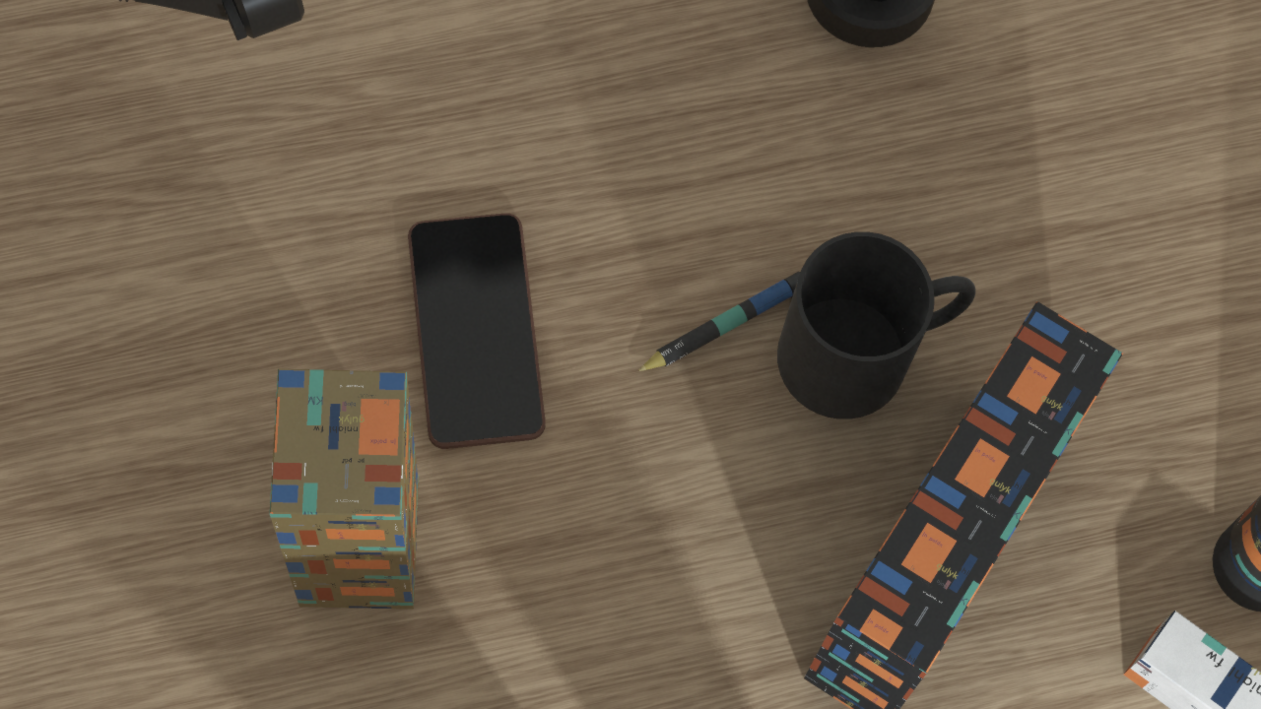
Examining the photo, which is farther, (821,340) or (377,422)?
(821,340)

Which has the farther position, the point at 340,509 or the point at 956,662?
the point at 956,662

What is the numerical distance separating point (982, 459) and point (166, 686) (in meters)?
0.505

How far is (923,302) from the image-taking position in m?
1.518

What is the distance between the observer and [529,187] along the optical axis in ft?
5.343

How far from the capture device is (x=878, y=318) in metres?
1.606

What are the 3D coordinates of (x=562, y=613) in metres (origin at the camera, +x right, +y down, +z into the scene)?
(-0.042, 0.158, 1.537)

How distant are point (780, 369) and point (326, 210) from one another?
308 mm

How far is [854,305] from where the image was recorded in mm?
1608

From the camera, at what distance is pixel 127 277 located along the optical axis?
62.80 inches

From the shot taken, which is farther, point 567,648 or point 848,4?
point 848,4

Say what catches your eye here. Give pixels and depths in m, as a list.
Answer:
- box (962, 513): 1.400 m

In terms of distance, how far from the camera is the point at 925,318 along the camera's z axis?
149.9 centimetres

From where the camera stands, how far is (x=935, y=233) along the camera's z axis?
64.24 inches

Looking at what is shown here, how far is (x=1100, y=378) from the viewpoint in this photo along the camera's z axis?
4.692 feet

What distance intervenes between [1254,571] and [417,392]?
52.2 cm

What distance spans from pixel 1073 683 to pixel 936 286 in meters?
0.258

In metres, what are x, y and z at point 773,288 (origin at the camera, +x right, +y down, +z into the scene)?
(0.091, -0.042, 1.602)
